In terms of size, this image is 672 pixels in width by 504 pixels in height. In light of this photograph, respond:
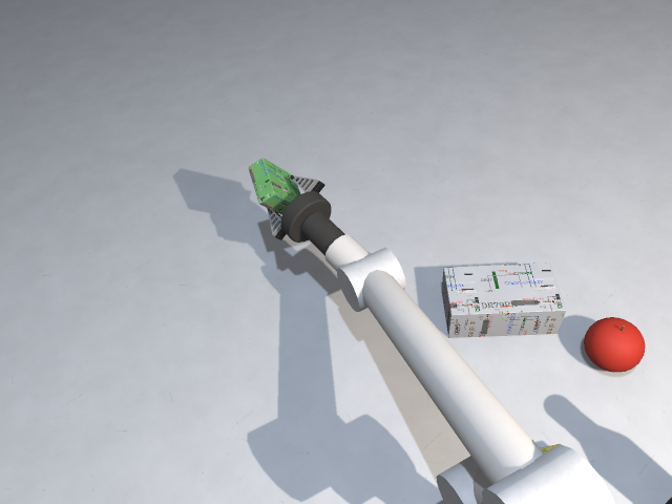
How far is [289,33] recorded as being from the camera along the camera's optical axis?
1.565 m

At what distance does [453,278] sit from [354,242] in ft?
0.592

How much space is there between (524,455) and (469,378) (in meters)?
0.098

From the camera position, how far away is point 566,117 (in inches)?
46.88

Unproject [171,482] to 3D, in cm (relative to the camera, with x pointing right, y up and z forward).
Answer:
(-21.9, -30.8, 72.8)

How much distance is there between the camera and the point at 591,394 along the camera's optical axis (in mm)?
761

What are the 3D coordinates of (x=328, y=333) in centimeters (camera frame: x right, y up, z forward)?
(-1.3, -12.9, 86.6)

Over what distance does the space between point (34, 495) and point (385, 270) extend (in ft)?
1.838

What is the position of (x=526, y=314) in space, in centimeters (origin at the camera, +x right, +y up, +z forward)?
(27.7, -9.1, 79.3)

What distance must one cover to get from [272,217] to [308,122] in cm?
48.1

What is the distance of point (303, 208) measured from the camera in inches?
30.85

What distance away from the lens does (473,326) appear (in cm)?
81.6

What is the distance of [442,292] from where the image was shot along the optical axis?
0.888 metres

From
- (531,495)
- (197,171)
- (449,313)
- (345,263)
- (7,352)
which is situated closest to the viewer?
(531,495)

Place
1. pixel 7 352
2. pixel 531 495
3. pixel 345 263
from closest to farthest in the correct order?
pixel 531 495, pixel 345 263, pixel 7 352

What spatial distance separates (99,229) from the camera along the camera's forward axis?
107.4cm

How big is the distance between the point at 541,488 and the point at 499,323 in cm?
42.8

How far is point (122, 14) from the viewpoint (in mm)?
1750

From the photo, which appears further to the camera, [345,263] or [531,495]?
[345,263]

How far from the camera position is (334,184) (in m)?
1.106

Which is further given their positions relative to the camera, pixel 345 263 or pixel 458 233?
pixel 458 233

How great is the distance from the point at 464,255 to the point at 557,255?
0.509 feet

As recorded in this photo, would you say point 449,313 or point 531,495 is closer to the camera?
point 531,495
